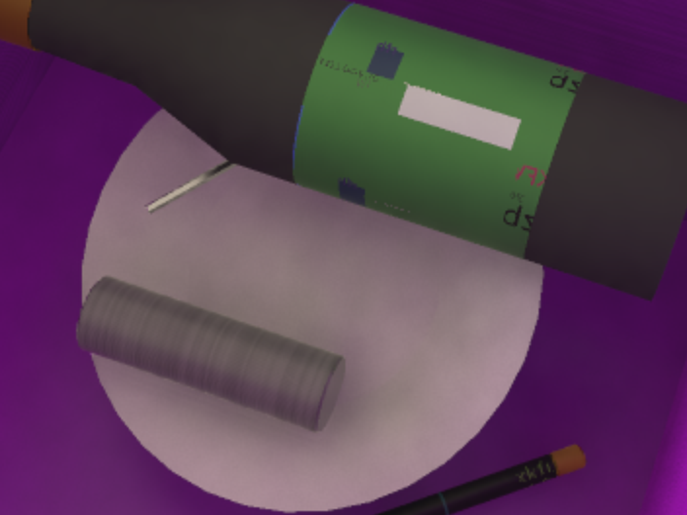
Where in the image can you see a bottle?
(385, 112)

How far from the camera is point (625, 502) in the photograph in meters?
0.515

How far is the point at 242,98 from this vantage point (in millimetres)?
426

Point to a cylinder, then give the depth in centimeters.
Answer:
(211, 354), 45.9 centimeters

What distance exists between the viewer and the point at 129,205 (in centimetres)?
50.2

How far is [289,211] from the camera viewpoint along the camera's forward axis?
1.635ft

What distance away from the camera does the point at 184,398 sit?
486 mm

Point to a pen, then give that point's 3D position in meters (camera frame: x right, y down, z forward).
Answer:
(434,506), at (0.032, 0.089, 0.506)

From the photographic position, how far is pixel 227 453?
1.563 ft

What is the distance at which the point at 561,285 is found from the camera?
55.6cm

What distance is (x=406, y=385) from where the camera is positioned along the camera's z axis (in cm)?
47.3
